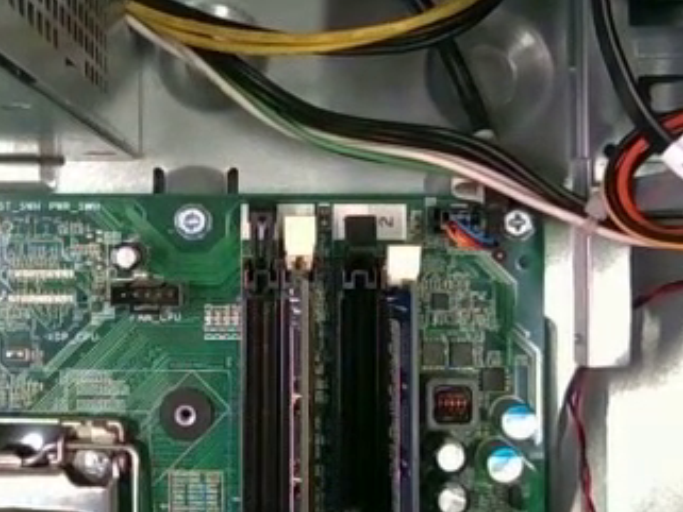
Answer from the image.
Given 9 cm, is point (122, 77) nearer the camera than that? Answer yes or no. No
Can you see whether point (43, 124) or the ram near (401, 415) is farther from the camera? ram near (401, 415)
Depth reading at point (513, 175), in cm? 18.6
